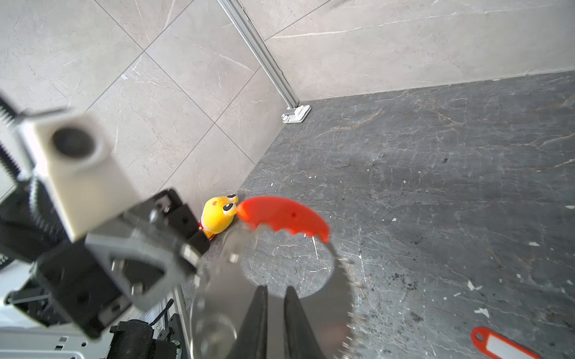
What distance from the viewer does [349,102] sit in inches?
22.62

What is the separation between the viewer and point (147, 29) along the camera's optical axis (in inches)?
21.45

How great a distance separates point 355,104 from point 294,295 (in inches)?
22.19

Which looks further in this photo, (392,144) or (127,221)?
(392,144)

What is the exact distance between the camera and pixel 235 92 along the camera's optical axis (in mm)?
707

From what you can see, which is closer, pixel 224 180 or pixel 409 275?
pixel 409 275

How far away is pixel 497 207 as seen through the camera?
255 mm

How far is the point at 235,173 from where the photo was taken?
773 millimetres

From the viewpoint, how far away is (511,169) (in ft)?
0.875

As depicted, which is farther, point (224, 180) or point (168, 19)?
point (224, 180)

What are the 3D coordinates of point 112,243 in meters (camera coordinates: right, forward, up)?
(-0.100, 0.124, -0.036)

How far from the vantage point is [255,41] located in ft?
2.238

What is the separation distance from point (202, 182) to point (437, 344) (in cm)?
67.4

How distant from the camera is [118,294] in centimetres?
15.0

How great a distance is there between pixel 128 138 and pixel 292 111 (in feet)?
1.686

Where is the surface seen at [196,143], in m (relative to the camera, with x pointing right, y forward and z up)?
(-0.264, 0.672, 0.114)

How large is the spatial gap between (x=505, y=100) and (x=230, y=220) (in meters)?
0.599
